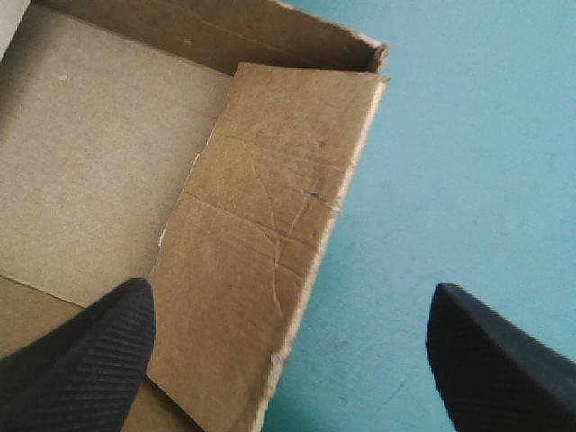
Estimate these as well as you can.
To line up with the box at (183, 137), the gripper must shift left.
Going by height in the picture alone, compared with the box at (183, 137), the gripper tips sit lower.
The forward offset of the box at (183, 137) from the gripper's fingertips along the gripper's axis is 18 centimeters.
